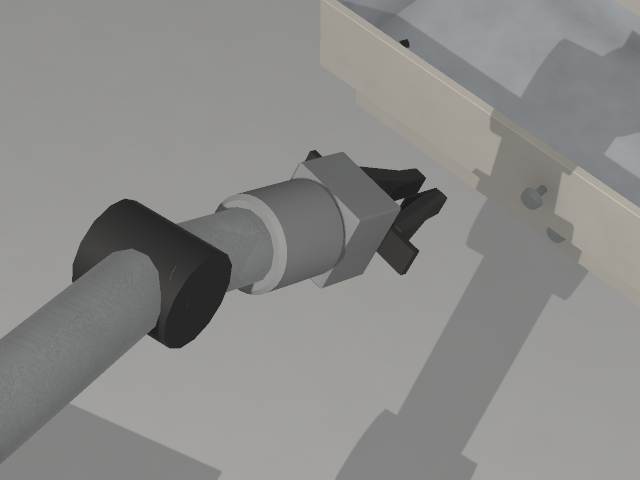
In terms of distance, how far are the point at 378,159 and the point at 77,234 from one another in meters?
0.450

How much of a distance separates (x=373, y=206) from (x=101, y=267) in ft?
0.621

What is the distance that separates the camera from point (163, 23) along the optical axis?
2.532 m

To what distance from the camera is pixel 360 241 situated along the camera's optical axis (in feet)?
3.014

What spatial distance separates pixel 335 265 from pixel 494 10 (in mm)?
1309

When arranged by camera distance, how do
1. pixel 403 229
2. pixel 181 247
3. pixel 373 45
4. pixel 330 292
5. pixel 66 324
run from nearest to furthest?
pixel 66 324 < pixel 181 247 < pixel 403 229 < pixel 373 45 < pixel 330 292

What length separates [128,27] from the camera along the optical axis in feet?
8.289

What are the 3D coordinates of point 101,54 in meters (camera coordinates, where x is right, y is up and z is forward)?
(-0.337, 0.286, 2.490)

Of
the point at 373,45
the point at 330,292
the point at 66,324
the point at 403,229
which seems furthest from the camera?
the point at 330,292

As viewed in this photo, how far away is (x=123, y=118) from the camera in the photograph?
2410 mm

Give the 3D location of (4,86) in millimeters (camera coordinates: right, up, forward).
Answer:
(-478, 233, 2448)

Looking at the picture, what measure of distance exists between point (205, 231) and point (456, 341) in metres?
1.361

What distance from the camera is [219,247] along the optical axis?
2.750 feet

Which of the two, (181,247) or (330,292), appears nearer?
(181,247)

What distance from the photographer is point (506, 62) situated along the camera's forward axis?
210.8 cm

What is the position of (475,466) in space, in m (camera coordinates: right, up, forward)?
(0.198, -0.288, 2.055)

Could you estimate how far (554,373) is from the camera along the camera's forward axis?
2.141 metres

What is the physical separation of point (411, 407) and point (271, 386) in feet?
0.609

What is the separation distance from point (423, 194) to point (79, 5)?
1.664m

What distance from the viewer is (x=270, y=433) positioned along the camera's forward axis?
2.082m

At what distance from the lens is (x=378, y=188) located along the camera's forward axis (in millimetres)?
932

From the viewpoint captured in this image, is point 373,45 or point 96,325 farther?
point 373,45
